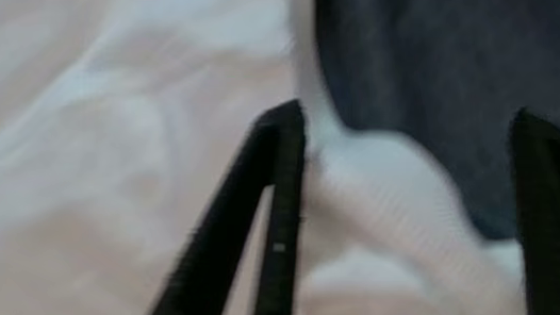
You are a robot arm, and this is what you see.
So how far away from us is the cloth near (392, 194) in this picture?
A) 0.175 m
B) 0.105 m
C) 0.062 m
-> A)
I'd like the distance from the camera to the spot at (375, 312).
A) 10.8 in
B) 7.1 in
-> B)
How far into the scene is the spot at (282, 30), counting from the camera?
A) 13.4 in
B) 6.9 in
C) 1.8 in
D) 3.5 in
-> B)
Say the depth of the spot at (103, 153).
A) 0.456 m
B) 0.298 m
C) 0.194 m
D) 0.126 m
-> C)
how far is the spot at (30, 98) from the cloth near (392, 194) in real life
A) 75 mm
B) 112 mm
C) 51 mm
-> B)
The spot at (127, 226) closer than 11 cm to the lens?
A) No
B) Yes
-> A)
